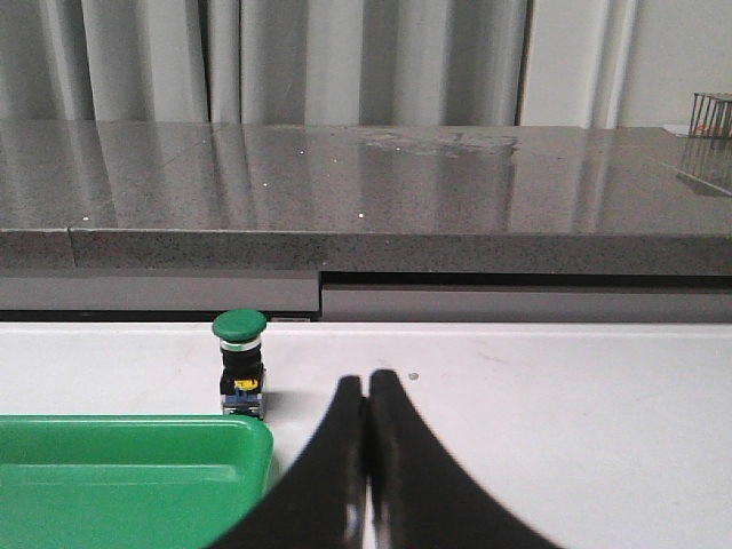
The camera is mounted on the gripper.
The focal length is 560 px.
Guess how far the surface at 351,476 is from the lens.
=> 3.0 inches
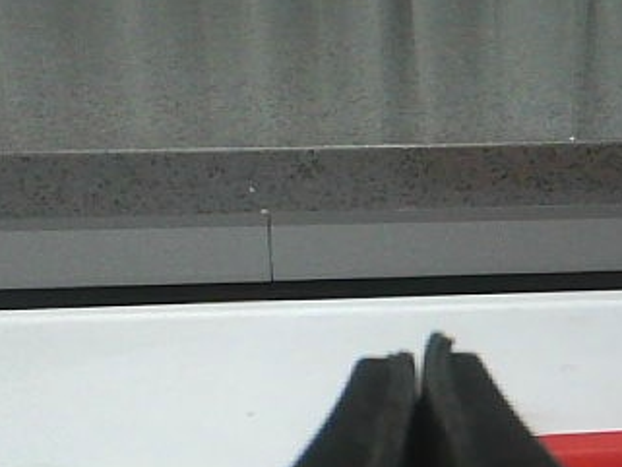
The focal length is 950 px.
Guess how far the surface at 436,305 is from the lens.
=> 22.0 inches
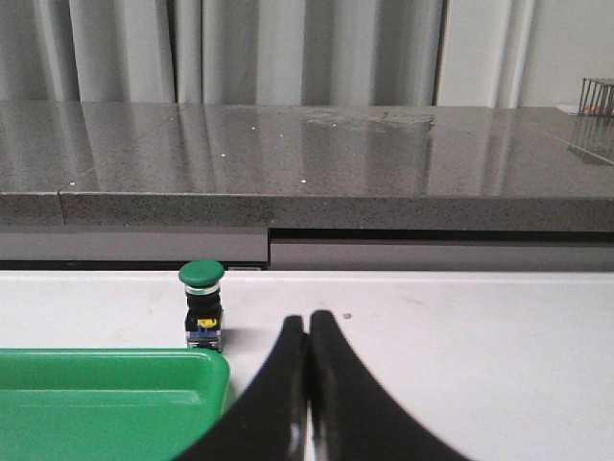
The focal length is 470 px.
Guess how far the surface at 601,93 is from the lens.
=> 41.4 inches
